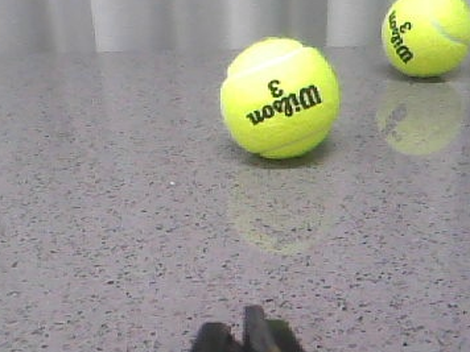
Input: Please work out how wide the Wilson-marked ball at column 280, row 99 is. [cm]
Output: I'd say 6.7 centimeters.
